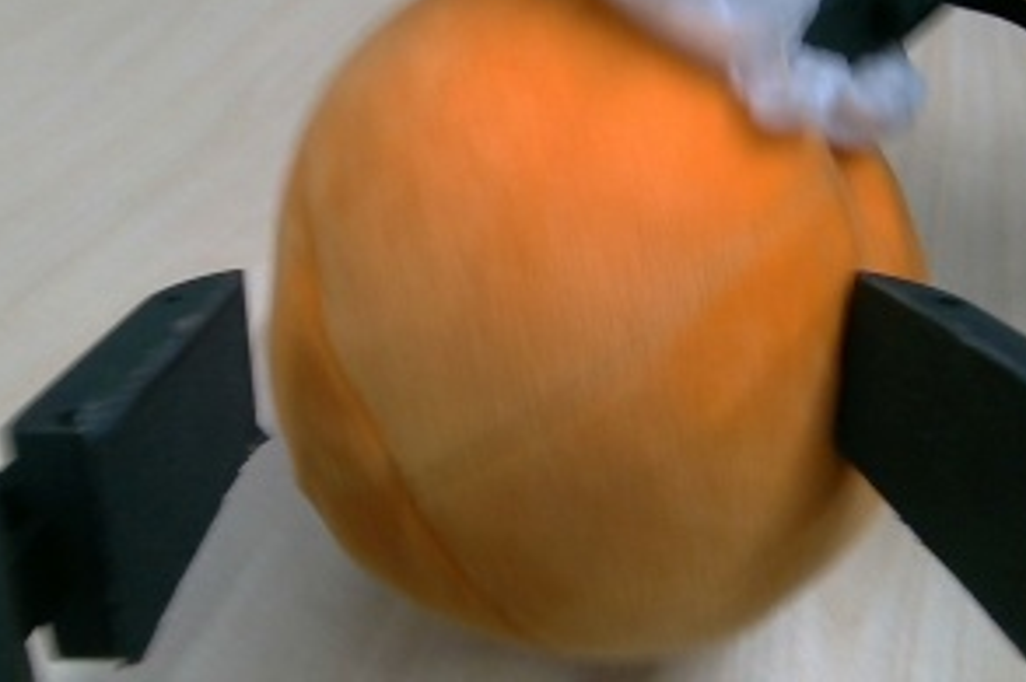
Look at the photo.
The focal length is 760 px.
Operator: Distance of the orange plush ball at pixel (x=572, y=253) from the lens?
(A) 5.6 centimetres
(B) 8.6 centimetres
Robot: (B) 8.6 centimetres
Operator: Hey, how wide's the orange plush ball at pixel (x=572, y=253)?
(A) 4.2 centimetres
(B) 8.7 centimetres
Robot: (B) 8.7 centimetres
